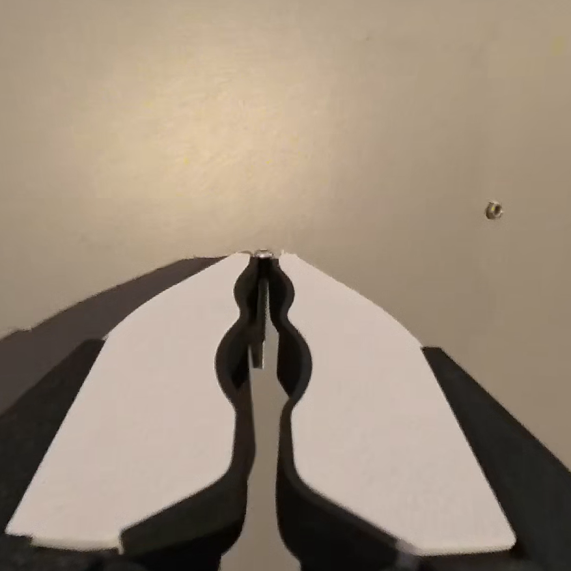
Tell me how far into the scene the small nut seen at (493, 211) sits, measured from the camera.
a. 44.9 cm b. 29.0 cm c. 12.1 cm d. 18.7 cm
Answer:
d.
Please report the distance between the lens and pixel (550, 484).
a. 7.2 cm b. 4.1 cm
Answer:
a.
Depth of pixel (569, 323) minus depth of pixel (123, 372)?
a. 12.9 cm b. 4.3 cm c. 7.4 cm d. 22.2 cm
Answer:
a.
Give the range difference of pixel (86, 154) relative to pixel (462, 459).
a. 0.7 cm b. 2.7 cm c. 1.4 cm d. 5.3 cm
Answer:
d.
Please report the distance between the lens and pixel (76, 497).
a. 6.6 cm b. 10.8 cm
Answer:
a.
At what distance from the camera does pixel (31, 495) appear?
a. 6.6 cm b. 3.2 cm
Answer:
a.
